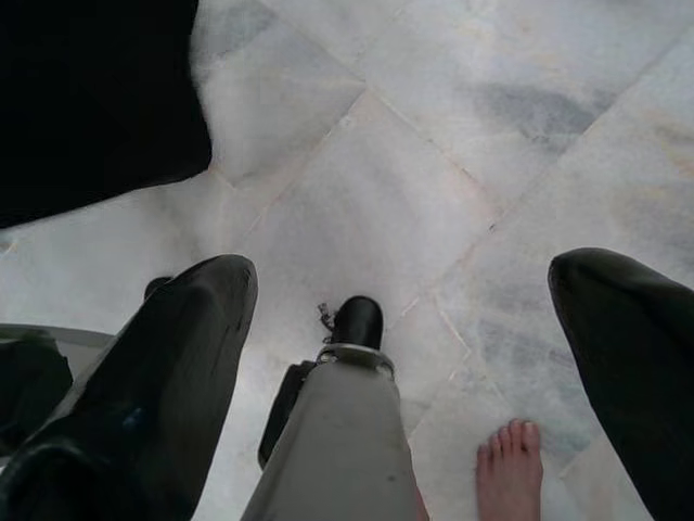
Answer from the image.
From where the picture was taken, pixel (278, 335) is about 641 millimetres away.
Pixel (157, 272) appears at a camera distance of 666 millimetres.
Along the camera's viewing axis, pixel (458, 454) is 633 millimetres out.
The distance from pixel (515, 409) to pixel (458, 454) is 105 millimetres.
